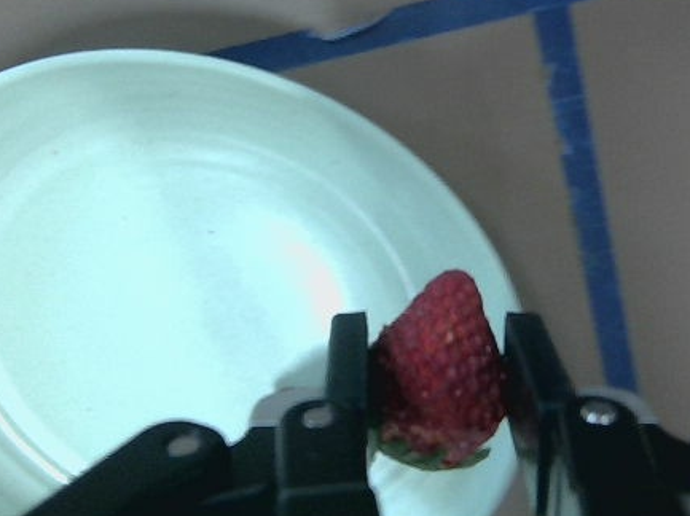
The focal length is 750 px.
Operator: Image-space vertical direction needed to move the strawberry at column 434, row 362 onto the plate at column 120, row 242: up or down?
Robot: Up.
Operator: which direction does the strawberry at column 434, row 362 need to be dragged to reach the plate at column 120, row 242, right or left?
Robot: Left.
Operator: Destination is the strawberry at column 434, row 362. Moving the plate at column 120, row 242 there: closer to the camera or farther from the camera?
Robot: Closer.
